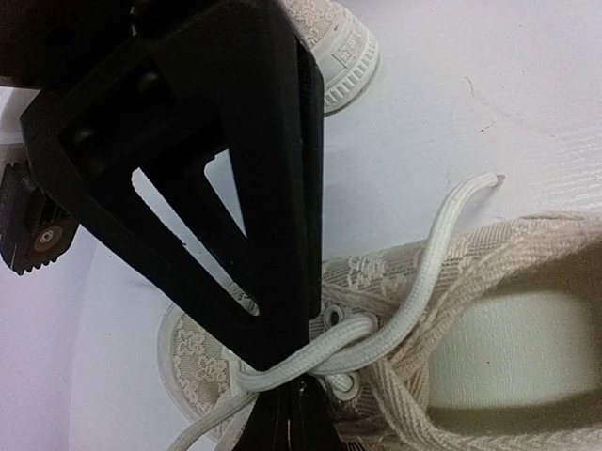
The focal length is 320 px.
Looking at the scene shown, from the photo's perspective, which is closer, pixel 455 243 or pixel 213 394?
pixel 455 243

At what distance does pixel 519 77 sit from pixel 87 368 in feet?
1.84

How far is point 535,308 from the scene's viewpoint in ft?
0.24

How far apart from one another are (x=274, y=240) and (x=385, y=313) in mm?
40

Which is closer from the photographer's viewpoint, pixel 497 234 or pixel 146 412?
pixel 497 234

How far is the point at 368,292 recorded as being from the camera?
3.42 inches

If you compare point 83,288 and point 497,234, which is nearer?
point 497,234

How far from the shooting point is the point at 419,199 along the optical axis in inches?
5.94

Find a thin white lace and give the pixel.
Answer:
(404, 305)

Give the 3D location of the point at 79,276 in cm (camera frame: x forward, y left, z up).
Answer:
(48.6, 38.6, -10.3)

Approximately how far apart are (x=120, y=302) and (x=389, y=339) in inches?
14.17

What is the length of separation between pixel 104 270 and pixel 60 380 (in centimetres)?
26.1

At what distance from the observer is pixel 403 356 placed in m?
0.07

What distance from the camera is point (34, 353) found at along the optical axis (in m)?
0.40

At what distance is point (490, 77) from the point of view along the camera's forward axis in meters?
0.14

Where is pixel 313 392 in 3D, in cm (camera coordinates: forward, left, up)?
(7.7, -0.6, -4.6)

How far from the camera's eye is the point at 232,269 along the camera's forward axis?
0.10m

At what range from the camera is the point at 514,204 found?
11.9 centimetres
